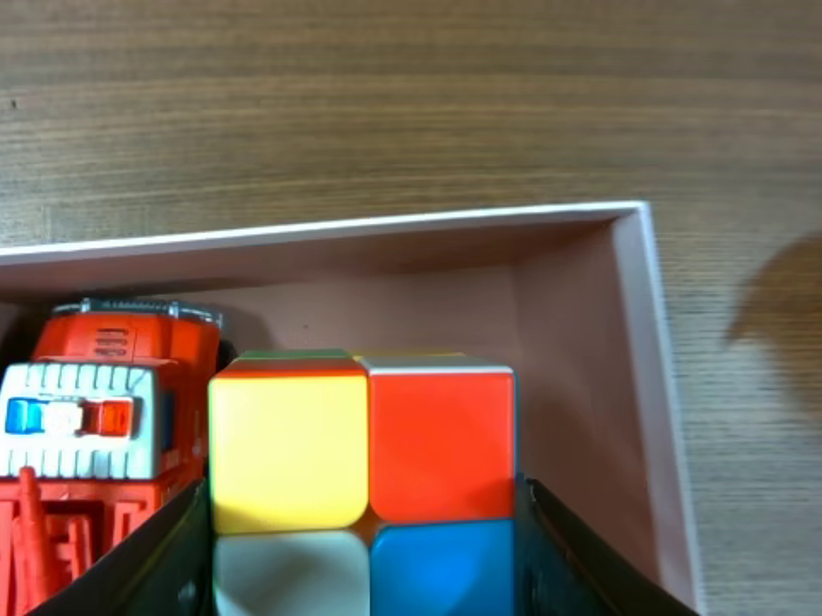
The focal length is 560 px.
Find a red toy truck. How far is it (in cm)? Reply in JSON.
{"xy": [98, 430], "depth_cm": 13.3}
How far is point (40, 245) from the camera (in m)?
0.207
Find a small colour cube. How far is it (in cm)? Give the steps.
Position in the image: (288, 574)
Endpoints: (214, 573), (369, 573)
Size in pixels = 369 − 214 = 155 px
Actual size ≈ 2.2 cm
Distance = focal length × actual size / size in pixels = 560 × 2.2 / 155 = 7.9 cm
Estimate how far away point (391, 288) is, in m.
0.215
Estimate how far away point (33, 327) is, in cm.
20.2
